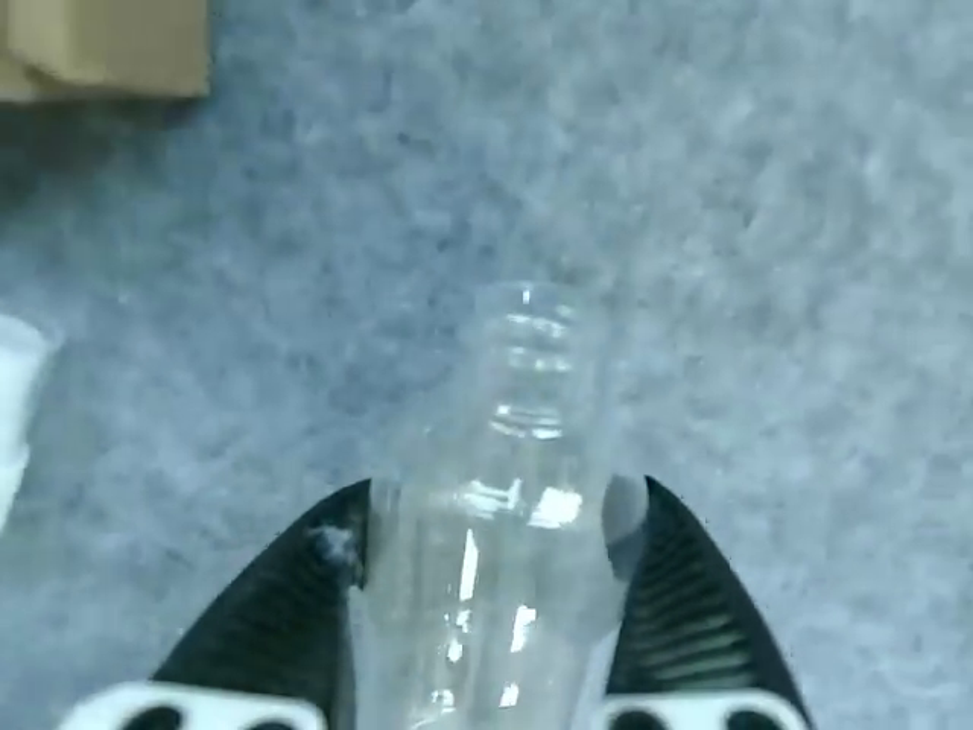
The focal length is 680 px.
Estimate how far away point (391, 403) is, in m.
0.13
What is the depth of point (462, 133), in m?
0.11
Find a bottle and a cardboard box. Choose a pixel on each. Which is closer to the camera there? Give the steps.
Bottle: at (494, 593), depth ≈ 12.6 cm
Cardboard box: at (66, 49), depth ≈ 6.9 cm
Comparison: 6.9 < 12.6
Closer: cardboard box
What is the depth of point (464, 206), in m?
0.11
